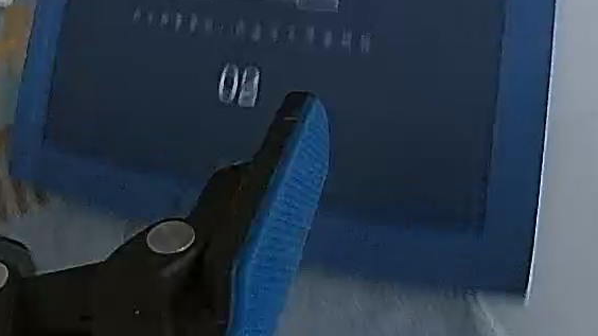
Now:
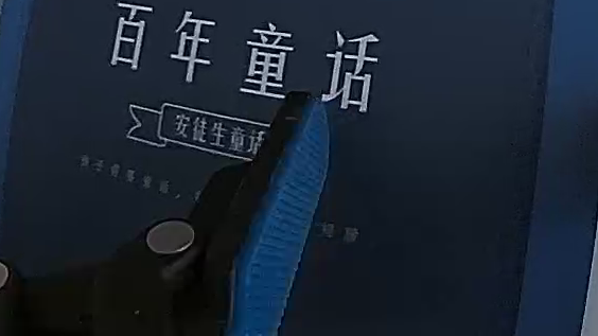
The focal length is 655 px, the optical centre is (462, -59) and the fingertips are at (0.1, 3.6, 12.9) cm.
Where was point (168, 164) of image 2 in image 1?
[214, 7]
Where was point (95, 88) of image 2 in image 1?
out of view
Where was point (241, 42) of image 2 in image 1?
out of view
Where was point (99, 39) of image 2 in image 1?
out of view
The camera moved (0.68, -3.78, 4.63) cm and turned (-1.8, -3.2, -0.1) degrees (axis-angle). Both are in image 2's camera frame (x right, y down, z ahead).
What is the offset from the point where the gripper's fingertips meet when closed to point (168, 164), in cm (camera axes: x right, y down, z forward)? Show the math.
Match in image 1: (214, 7)
Lens distortion: too large to triangulate
Depth by eye ≈ 13.2 cm
Right of the camera ≈ -6.7 cm
Down from the camera ≈ 5.1 cm
Offset = (right, down, depth) - fingertips = (-6.7, 5.1, 13.2) - (0.1, 3.6, 12.9) = (-6.8, 1.5, 0.3) cm
Would the fingertips close on that exact spot? no
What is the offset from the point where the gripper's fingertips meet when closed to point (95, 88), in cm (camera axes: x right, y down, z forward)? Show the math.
Match in image 1: out of view, so can't triangulate
Depth by eye ≈ 14.2 cm
Right of the camera ≈ -9.1 cm
Down from the camera ≈ 3.7 cm
Offset = (right, down, depth) - fingertips = (-9.1, 3.7, 14.2) - (0.1, 3.6, 12.9) = (-9.2, 0.1, 1.3) cm
Would the fingertips close on that exact spot? no
